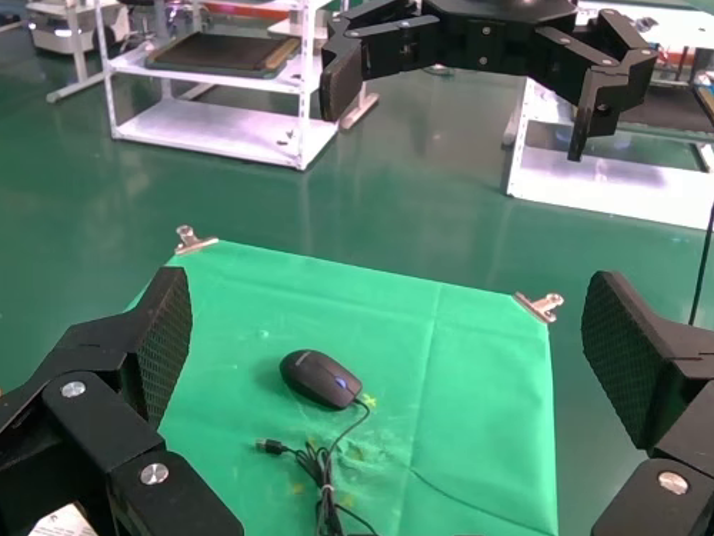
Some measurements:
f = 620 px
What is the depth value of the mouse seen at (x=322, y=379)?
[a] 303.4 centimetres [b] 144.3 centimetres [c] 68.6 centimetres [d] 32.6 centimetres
[c]

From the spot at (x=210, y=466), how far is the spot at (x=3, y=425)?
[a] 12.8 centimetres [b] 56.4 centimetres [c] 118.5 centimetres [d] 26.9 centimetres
[b]

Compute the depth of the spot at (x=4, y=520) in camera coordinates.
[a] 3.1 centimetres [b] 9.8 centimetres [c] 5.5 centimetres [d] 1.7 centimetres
[b]

